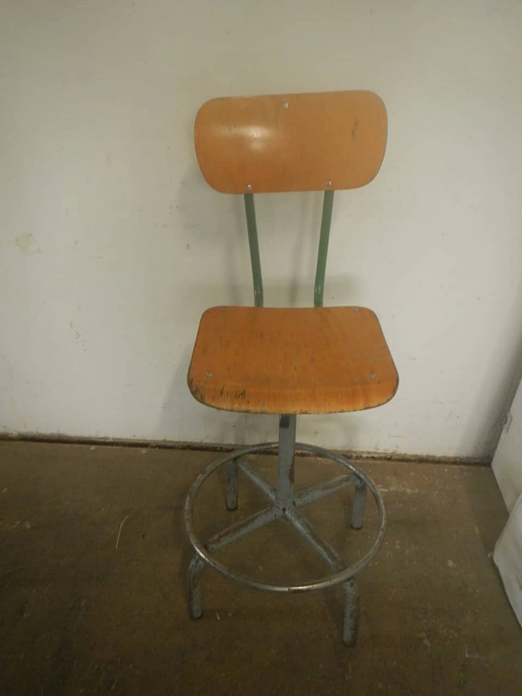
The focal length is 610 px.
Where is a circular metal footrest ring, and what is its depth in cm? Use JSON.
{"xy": [284, 588], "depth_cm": 122.2}
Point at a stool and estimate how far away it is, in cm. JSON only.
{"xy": [289, 337], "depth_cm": 120.4}
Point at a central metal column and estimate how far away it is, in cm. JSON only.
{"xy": [286, 460], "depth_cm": 132.7}
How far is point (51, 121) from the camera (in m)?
1.350
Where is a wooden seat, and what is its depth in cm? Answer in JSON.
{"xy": [290, 359], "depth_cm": 114.0}
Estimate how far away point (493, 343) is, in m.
1.553
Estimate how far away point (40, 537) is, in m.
1.547
